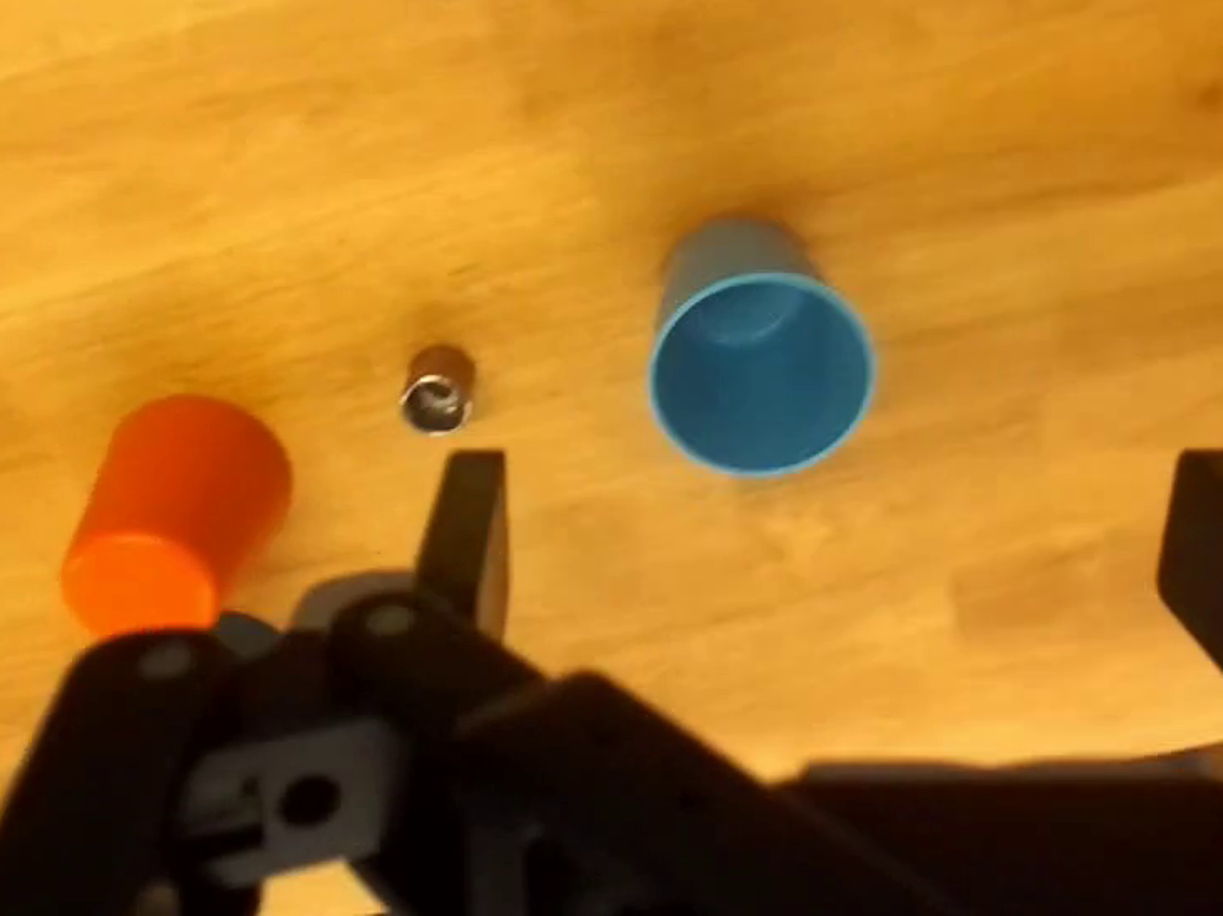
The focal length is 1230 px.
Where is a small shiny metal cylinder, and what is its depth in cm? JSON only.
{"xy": [439, 375], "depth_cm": 47.9}
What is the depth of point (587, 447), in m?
0.518
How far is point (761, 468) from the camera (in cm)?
43.0
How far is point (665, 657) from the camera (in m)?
0.568
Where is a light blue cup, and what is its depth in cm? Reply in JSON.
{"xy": [759, 347], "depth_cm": 48.6}
